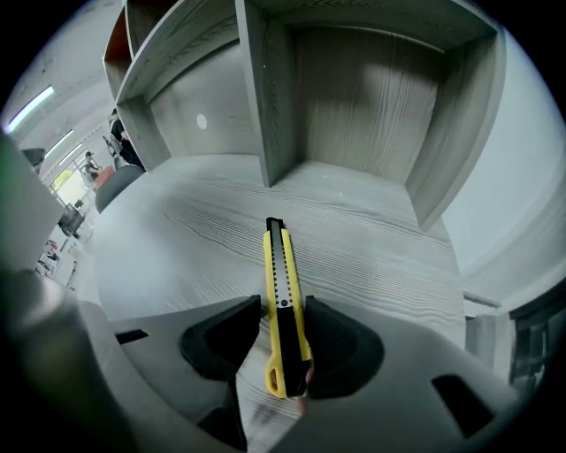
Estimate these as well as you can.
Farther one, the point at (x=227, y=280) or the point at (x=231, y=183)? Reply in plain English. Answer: The farther one is the point at (x=231, y=183).
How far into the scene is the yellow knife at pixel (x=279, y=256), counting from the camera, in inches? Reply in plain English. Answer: Close to 4.9 inches.
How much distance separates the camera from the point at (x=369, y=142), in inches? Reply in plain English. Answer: The point at (x=369, y=142) sits about 7.7 inches away.
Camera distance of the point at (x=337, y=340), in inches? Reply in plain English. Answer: Somewhere near 2.2 inches.
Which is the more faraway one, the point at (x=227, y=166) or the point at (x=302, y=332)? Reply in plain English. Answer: It's the point at (x=227, y=166).
